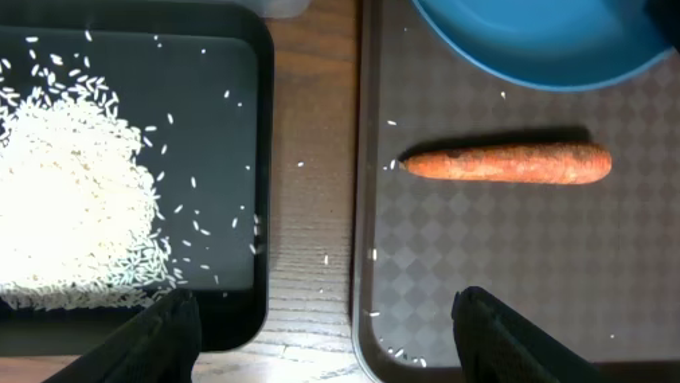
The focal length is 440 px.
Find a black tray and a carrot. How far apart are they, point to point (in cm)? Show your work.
Black tray: pixel (214, 59), depth: about 26.3 cm
Carrot: pixel (559, 163), depth: about 26.2 cm
Difference in the image plane: about 21.7 cm
Depth difference = 26.3 - 26.2 = 0.1 cm
Distance = sqrt(difference in the image plane^2 + depth difference^2) = sqrt(21.7^2 + 0.1^2) = 21.7 cm
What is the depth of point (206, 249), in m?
0.269
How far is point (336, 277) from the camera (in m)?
0.280
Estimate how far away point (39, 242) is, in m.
0.256
